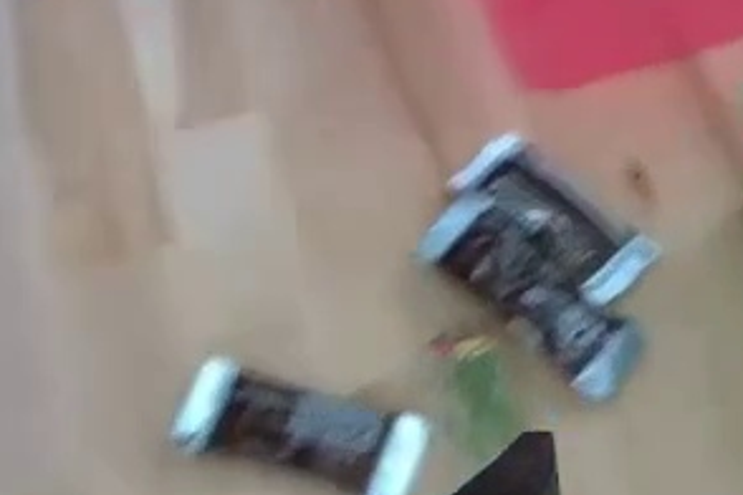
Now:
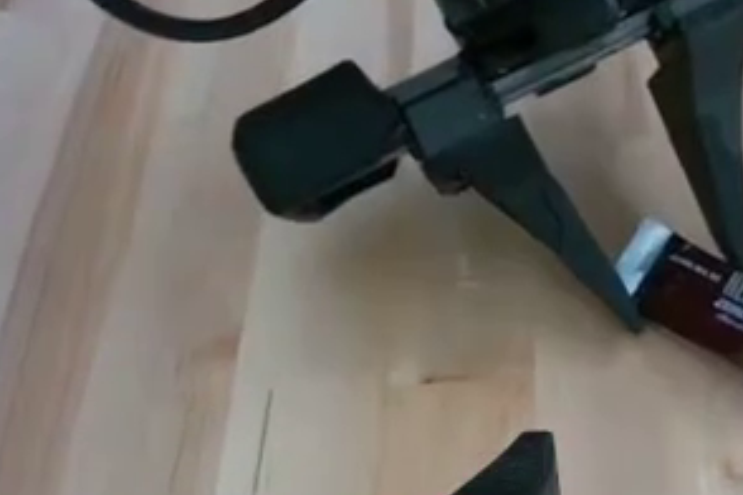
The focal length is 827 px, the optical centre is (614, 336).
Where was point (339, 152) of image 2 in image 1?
moved
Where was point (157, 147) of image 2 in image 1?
out of view
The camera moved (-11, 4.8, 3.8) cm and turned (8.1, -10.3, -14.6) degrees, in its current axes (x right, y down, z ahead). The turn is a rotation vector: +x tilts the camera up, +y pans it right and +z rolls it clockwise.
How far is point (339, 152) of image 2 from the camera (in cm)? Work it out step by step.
Same point in image 1: it moved, so can't triangulate
Depth by eye ≈ 20.7 cm
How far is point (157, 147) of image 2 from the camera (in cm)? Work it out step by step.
Same point in image 1: out of view, so can't triangulate
Depth by eye ≈ 29.0 cm
